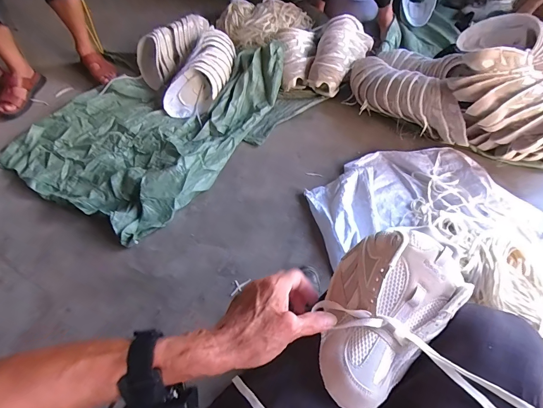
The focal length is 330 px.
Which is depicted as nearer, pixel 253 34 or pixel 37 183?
pixel 37 183

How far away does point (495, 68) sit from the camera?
3.062ft

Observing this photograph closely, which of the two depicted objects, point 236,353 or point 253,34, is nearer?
point 236,353

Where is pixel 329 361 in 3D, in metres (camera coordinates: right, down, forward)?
(0.060, 0.160, 0.332)

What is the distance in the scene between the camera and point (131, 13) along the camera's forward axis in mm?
1330

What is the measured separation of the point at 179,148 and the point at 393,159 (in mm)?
724

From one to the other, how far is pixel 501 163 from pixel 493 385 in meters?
1.03

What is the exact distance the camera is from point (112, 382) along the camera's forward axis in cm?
27.8

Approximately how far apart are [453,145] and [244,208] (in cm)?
76.7

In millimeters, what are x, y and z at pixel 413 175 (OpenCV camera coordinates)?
(470, -93, 1079)

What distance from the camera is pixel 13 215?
3.321 feet

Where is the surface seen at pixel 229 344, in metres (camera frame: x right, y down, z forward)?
(-0.039, 0.130, 0.302)

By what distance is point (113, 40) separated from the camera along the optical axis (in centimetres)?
131.5

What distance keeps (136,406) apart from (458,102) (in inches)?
45.49

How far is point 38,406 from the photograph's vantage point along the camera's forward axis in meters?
0.26

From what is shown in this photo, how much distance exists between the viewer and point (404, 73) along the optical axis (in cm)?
111.5

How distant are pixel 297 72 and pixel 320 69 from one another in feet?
0.31

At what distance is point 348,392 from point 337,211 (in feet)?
2.20

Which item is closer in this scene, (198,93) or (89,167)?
(89,167)

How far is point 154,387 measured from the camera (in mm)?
285

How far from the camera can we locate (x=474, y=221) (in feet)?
3.20

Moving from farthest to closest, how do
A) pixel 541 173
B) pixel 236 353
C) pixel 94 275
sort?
pixel 541 173 > pixel 94 275 > pixel 236 353

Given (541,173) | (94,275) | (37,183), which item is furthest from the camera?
(541,173)
